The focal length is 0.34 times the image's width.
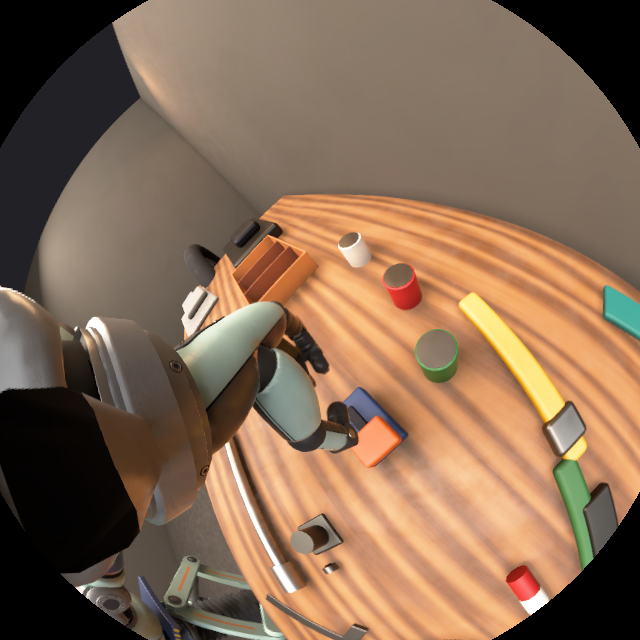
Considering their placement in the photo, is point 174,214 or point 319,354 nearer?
point 319,354

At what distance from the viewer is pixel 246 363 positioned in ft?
0.246

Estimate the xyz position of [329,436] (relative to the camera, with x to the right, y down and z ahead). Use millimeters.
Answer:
(5, 64, 109)

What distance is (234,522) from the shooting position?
0.264 meters

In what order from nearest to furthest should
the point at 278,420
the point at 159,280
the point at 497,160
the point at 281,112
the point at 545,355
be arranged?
the point at 278,420
the point at 545,355
the point at 497,160
the point at 281,112
the point at 159,280

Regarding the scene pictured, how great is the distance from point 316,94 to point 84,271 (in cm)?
238.1

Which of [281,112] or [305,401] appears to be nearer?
[305,401]

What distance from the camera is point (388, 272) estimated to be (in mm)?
306

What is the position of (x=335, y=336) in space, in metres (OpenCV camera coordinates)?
(0.027, 0.028, 0.373)

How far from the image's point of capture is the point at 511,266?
0.794ft

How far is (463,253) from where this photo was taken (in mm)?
306

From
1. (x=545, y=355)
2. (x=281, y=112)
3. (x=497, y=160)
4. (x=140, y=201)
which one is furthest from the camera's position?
(x=140, y=201)

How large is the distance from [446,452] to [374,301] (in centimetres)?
25.9

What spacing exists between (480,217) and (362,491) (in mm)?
503

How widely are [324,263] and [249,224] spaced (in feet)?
1.361

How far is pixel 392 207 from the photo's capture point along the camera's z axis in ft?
1.563

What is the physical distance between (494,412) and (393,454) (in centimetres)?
13.3

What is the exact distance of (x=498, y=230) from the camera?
280 millimetres

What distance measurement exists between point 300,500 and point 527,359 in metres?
0.355

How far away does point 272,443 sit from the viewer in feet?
1.069

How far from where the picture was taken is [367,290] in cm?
38.6

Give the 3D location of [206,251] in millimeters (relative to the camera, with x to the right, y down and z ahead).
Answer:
(-804, -486, 1357)

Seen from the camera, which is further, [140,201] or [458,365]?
[140,201]
